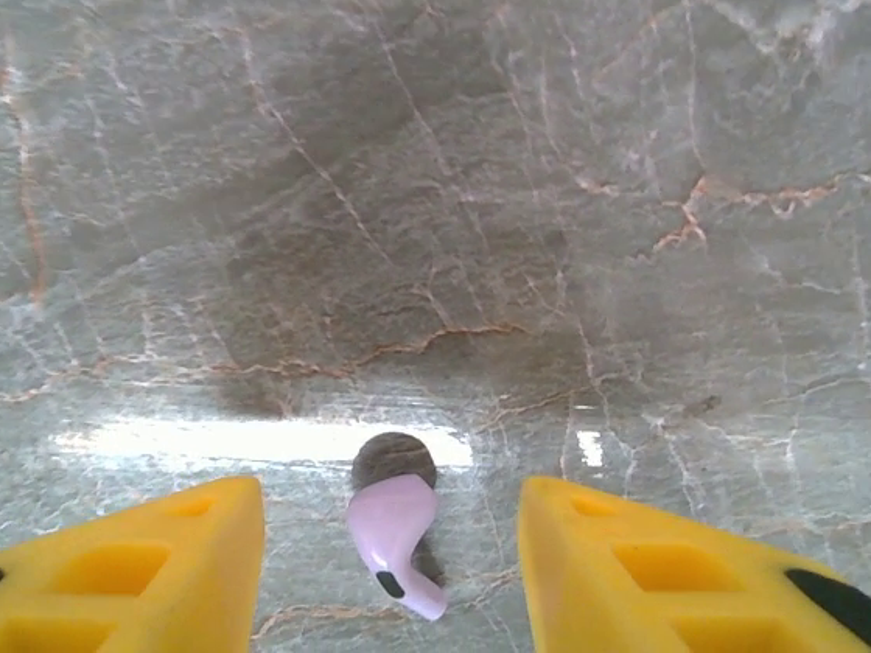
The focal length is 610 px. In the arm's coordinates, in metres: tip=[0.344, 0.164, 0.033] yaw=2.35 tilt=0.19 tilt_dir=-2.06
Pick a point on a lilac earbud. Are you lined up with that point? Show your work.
Lilac earbud: at (391, 513)
Going straight down, the gripper lands at: (396, 442)
Offset right in the picture ≈ -0.001 m
Offset up in the picture ≈ -0.011 m
Picture right, in the arm's axes = (cos(yaw), sin(yaw)) = (cos(2.35), sin(2.35)) = (-0.703, 0.711)
Picture up, in the arm's axes = (-sin(yaw), cos(yaw)) = (-0.711, -0.703)
Move = offset right * picture right + offset up * picture up = -0.001 * (-0.703, 0.711) + (-0.011) * (-0.711, -0.703) = (0.009, 0.007) m
Goal = tip + move = (0.344, 0.164) + (0.009, 0.007) = (0.353, 0.171) m
Length of the move = sqrt(0.009^2 + 0.007^2) = 0.011 m
Lined up (within 0.02 m)? 0.011 < 0.02, so yes
